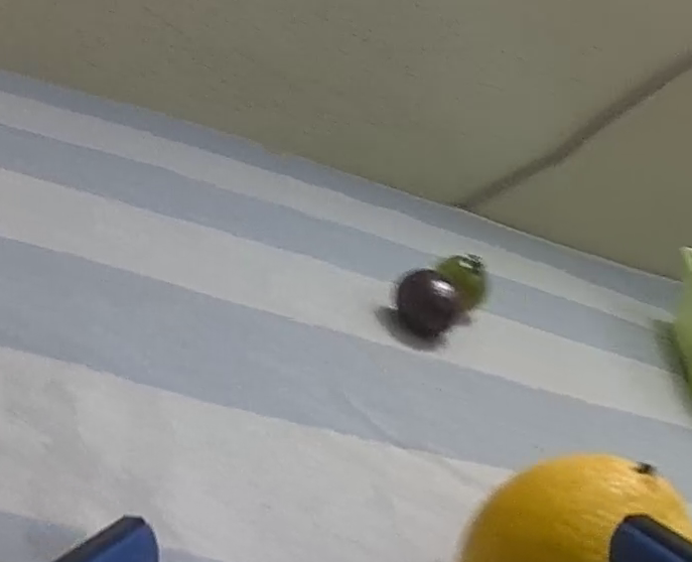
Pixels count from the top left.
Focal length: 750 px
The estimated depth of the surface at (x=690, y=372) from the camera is 0.394 meters.
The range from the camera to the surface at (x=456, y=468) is 0.237 meters.
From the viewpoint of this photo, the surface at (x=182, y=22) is 0.453 meters away.
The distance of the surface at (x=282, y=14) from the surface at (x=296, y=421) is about 0.321 meters.
